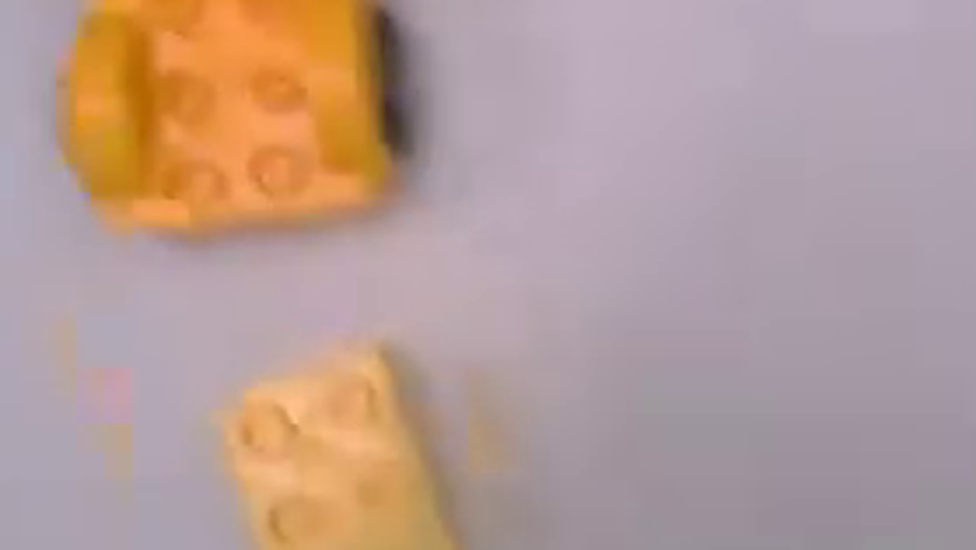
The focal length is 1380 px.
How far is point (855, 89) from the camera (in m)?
0.254
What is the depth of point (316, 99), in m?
0.237
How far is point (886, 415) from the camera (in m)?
0.247
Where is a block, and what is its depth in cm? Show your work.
Location: (355, 544)
Edges: (249, 526), (423, 464)
Apparent size = sqrt((423 - 249)^2 + (526 - 464)^2) = 185 px
Real size: about 3.3 cm
Distance from the camera = focal length * real size / apparent size = 1380 * 3.3 / 185 = 24.6 cm
